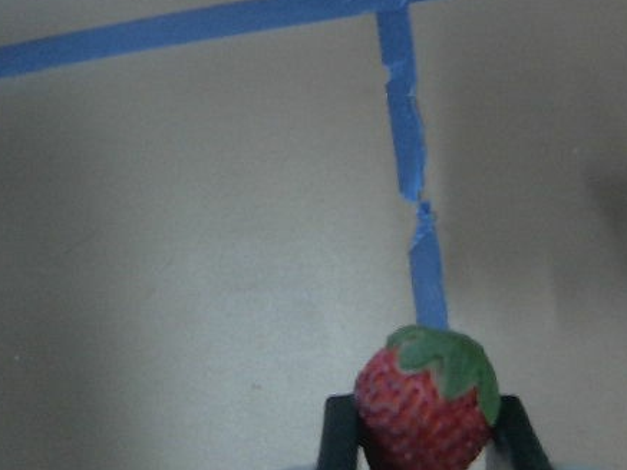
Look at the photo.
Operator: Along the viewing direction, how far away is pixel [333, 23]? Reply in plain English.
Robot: 0.197 m, roughly.
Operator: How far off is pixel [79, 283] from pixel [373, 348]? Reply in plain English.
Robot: Roughly 0.102 m in a straight line.
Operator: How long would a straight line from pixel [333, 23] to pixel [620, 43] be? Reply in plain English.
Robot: approx 0.083 m
